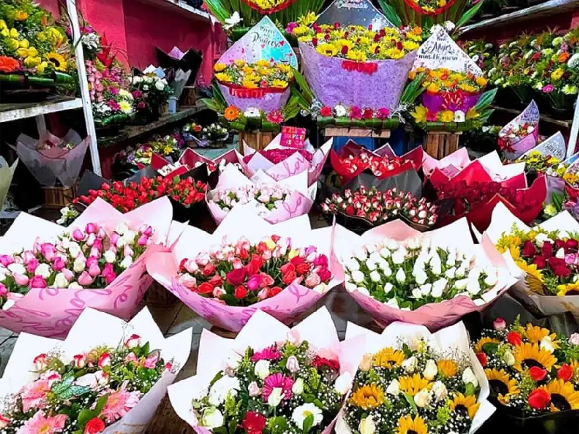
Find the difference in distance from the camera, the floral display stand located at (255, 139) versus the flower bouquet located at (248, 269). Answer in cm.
143
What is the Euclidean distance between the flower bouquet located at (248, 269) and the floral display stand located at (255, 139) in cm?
153
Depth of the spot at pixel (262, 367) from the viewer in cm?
200
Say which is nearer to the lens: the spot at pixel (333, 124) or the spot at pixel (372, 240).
spot at pixel (372, 240)
